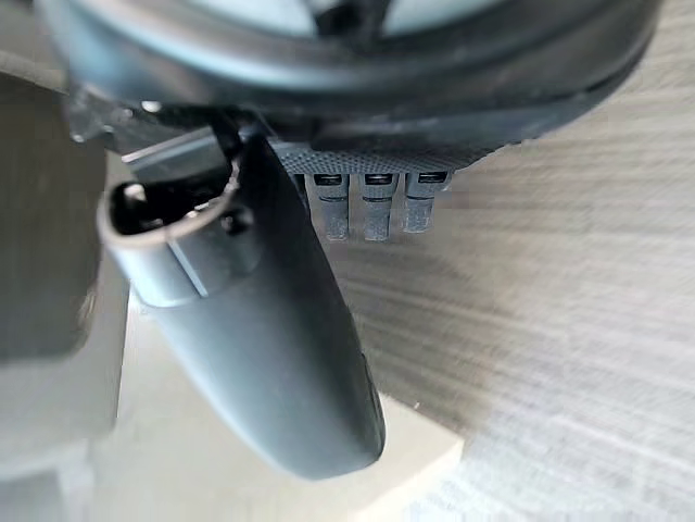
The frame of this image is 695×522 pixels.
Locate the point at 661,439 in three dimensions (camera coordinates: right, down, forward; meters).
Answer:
(0.452, 0.250, 0.468)

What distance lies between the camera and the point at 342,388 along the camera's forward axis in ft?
0.255

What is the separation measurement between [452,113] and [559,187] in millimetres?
615

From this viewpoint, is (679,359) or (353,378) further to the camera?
(679,359)

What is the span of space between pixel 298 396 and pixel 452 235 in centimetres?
66.9

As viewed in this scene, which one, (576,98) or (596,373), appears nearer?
(576,98)

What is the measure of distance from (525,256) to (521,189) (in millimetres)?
123

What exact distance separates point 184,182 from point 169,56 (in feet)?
0.067

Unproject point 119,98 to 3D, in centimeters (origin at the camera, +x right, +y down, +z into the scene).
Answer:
(-3.9, -2.8, 5.4)

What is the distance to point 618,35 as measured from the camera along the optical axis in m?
0.058

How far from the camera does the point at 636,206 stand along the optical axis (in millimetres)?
494

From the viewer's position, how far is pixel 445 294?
27.77 inches

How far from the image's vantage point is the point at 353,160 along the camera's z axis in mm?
93

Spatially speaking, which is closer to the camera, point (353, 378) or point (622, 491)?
point (353, 378)

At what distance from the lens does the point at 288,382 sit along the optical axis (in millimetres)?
68

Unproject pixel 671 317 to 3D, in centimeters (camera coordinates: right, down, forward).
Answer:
(46.1, 7.0, 46.7)

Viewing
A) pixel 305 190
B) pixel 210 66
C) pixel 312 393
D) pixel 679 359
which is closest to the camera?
pixel 210 66

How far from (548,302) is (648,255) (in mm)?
156

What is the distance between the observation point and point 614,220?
0.514m

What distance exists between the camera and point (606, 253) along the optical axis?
1.709ft

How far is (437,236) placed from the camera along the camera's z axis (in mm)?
716

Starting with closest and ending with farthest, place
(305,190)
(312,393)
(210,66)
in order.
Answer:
(210,66) < (312,393) < (305,190)

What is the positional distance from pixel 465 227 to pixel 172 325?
0.675 metres
